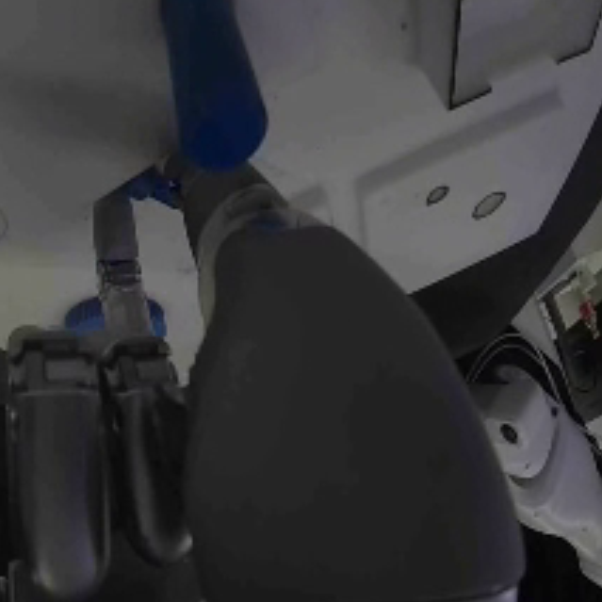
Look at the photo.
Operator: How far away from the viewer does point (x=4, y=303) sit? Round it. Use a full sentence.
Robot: The estimated depth of point (x=4, y=303) from the camera is 15 centimeters.
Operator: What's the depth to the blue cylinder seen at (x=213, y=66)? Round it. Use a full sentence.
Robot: The z-distance from the camera to the blue cylinder seen at (x=213, y=66) is 6 centimeters.
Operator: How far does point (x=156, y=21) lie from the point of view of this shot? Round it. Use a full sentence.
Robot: Judging by eye, point (x=156, y=21) is 7 centimeters from the camera.
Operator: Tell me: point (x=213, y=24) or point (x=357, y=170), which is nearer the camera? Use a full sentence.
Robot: Between point (x=213, y=24) and point (x=357, y=170), the one closer to the camera is point (x=213, y=24).
